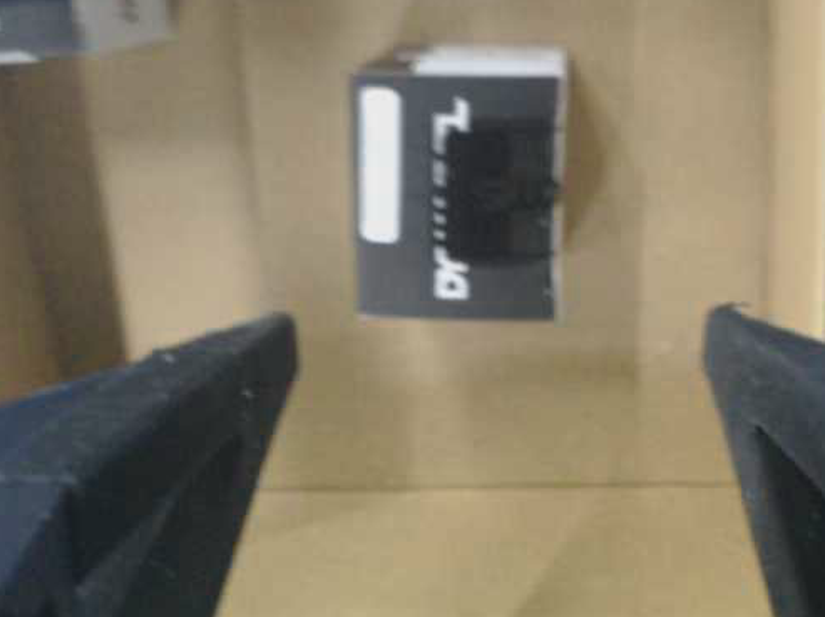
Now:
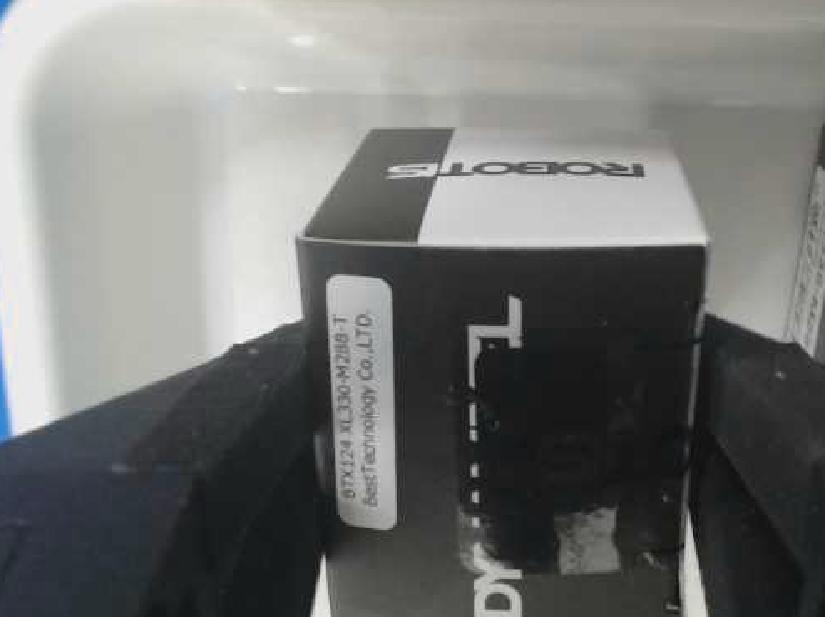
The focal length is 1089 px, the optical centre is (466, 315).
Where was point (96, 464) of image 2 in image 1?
on the gripper
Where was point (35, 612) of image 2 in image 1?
on the gripper
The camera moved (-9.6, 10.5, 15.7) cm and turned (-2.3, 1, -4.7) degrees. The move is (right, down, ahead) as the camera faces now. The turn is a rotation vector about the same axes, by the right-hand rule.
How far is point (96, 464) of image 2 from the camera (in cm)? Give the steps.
Match in image 1: it moves with the camera, so can't triangulate
Depth ≈ 9.1 cm
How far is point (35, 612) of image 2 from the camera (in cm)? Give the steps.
Match in image 1: it moves with the camera, so can't triangulate
Depth ≈ 7.1 cm
